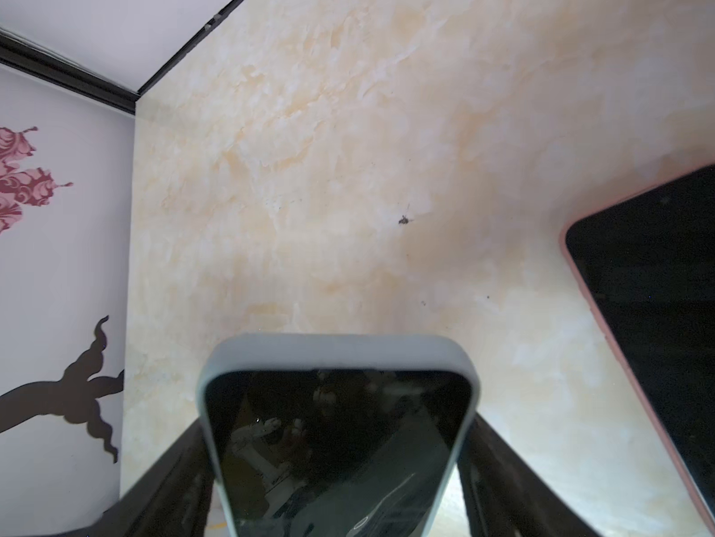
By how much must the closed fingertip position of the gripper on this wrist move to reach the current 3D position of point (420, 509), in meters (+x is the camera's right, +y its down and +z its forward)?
(0.029, 0.028, 0.008)

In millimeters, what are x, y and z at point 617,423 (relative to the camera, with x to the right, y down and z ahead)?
(132, 73, 167)

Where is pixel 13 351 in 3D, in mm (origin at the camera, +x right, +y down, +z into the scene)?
(-544, 123, 441)

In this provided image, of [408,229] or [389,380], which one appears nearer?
[389,380]

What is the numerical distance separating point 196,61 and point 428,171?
409 mm

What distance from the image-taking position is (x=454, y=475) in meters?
0.21

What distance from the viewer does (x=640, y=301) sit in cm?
15.5

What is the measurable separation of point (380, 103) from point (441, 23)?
0.07m

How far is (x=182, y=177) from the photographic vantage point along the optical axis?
42.0 cm

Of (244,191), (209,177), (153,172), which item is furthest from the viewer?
(153,172)

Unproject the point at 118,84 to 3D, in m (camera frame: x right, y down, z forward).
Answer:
(-0.467, -0.335, 0.538)

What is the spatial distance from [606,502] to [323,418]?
179mm

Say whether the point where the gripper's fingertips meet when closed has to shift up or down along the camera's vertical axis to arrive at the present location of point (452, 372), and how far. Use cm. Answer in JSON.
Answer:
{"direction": "up", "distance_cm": 2.3}

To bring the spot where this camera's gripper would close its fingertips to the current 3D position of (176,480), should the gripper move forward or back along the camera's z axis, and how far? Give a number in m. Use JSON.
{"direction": "back", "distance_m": 0.027}

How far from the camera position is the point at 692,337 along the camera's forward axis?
0.479ft

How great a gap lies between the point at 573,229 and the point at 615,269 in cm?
2.6

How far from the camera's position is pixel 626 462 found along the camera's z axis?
0.17m

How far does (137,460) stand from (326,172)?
20.57 inches

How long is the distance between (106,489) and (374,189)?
0.71 meters

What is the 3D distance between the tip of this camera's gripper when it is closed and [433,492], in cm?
3.7

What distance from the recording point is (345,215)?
261 mm

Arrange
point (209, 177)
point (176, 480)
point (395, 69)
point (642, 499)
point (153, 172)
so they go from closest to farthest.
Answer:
point (176, 480), point (642, 499), point (395, 69), point (209, 177), point (153, 172)

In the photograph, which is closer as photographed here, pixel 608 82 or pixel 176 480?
pixel 176 480

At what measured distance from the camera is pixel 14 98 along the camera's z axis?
0.44 m

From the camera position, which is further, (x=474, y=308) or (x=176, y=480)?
(x=474, y=308)

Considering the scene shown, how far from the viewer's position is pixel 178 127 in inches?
17.03

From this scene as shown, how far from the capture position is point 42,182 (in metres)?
0.47
